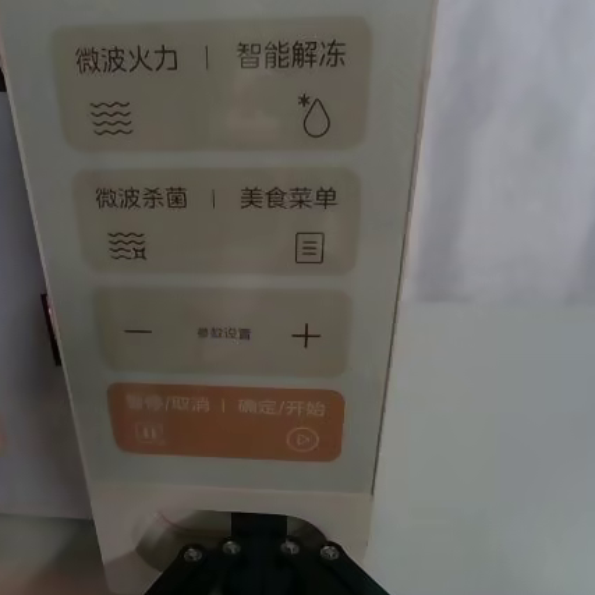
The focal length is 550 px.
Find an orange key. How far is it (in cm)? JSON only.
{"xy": [223, 421], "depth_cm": 13.7}
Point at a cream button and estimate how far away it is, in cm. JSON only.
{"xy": [159, 542], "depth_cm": 16.1}
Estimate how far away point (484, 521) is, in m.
0.215
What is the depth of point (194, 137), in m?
0.105
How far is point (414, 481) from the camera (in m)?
0.234
